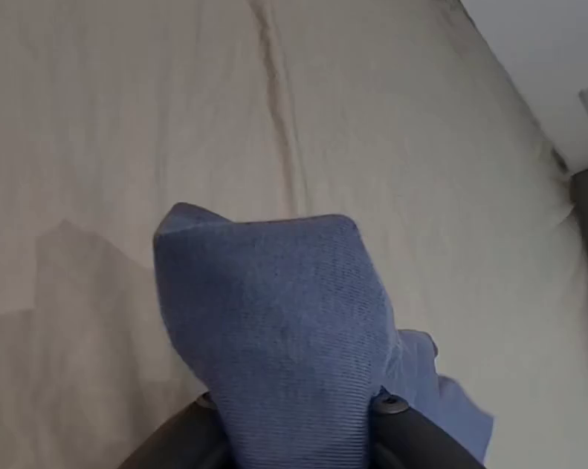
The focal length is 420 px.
Please compare pixel (514, 405) and pixel (482, 97) and say which is nearer to the camera.
A. pixel (482, 97)
B. pixel (514, 405)
B. pixel (514, 405)
Compute the depth of pixel (41, 158) in camera coordinates.
A. 0.32 m
B. 0.19 m
B. 0.19 m
Between pixel (517, 464) and pixel (156, 99), which is further from where the shot was taken?
A. pixel (156, 99)
B. pixel (517, 464)
B. pixel (517, 464)
which is deeper pixel (137, 152) or pixel (75, 193)
A. pixel (75, 193)
B. pixel (137, 152)
B. pixel (137, 152)
